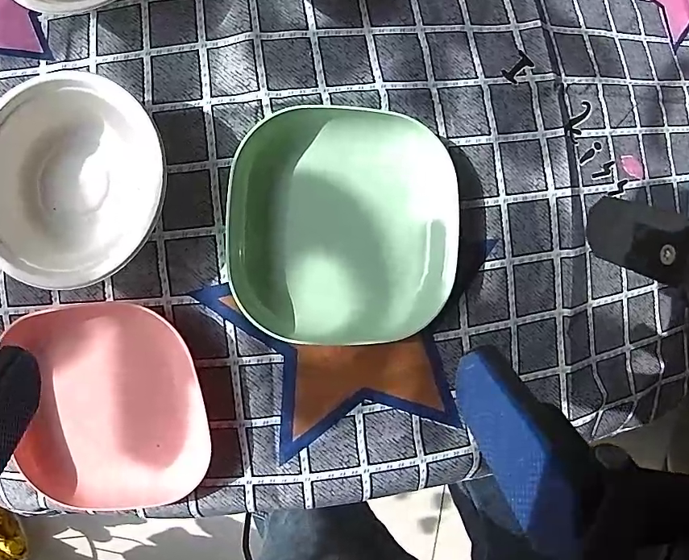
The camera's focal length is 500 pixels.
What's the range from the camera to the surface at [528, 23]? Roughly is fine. Looks like 32 centimetres.
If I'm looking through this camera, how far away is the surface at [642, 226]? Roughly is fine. I'd say 12 centimetres.
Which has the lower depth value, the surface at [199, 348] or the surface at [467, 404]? The surface at [467, 404], by the look of it.
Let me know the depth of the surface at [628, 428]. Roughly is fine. 36 centimetres from the camera.
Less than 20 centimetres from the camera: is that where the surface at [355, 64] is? no
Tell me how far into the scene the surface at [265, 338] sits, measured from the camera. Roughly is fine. That's 31 centimetres.
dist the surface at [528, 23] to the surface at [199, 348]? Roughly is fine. 33 centimetres or so.
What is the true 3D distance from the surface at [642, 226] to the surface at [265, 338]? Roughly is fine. Around 24 centimetres, point to point.
